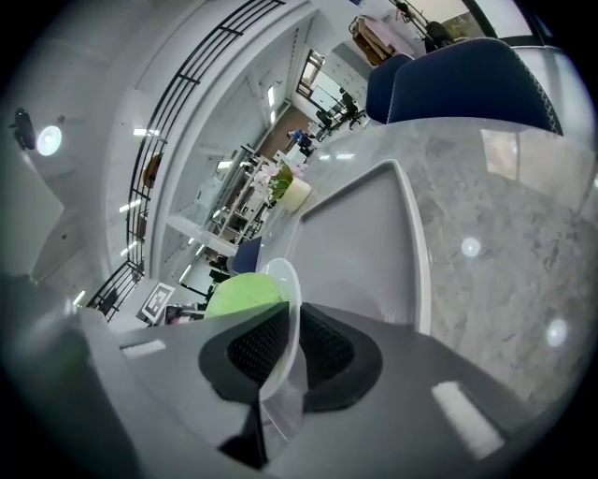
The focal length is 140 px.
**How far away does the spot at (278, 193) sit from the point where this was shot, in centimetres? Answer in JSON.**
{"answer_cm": 48.4}

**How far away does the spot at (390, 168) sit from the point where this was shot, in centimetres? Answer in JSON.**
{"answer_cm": 18.8}

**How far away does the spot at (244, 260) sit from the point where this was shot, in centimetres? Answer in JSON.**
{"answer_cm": 81.4}

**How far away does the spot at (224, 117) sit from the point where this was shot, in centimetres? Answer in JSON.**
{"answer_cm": 247.9}

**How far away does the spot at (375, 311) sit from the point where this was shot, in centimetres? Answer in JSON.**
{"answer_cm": 12.6}

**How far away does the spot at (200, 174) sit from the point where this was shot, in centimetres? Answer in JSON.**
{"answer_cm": 300.6}

